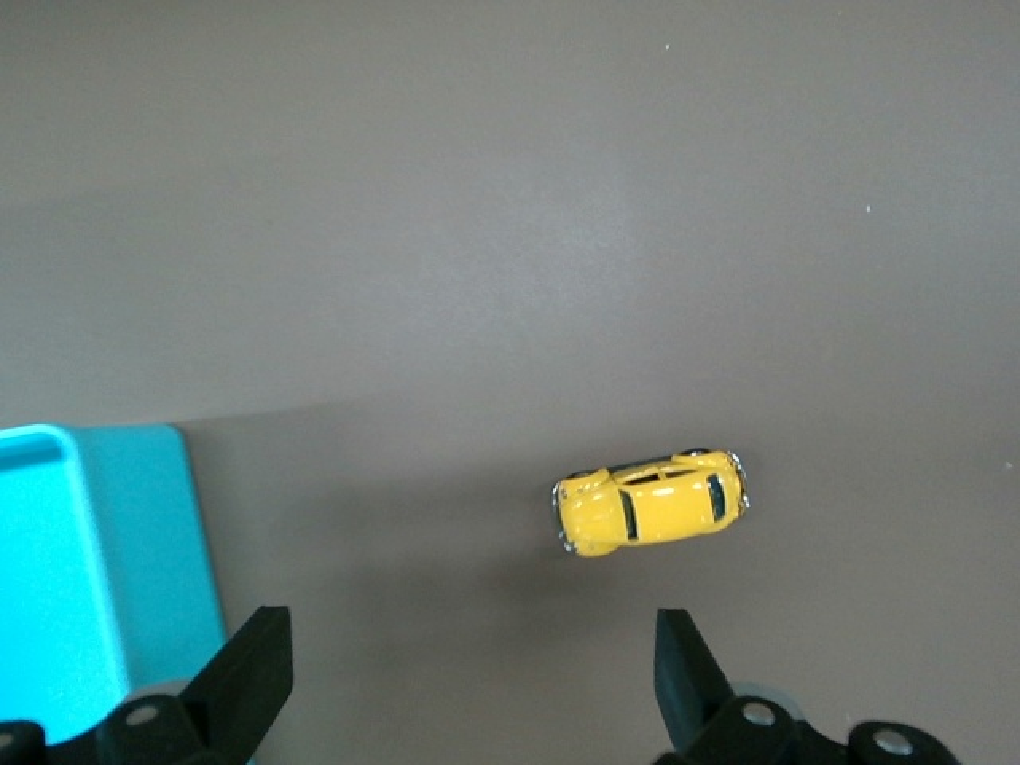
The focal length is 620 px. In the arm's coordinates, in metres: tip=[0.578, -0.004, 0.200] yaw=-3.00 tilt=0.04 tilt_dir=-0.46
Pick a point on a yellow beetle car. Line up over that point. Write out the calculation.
Yellow beetle car: pixel (654, 502)
Where the gripper would land: (508, 469)
Offset right in the image ~ 0.081 m
Offset up in the image ~ -0.014 m
Image right, in the arm's axes = (cos(yaw), sin(yaw)) = (cos(-3.00), sin(-3.00)) = (-0.990, -0.141)
Image up, in the arm's axes = (-sin(yaw), cos(yaw)) = (0.141, -0.990)
Move = offset right * image right + offset up * image up = 0.081 * (-0.990, -0.141) + (-0.014) * (0.141, -0.990) = (-0.082, 0.002) m
Goal = tip + move = (0.578, -0.004) + (-0.082, 0.002) = (0.496, -0.002) m
Distance to move = sqrt((-0.082)**2 + 0.002**2) = 0.082 m
Already lined up (within 0.02 m)? 0.082 >= 0.02, so no
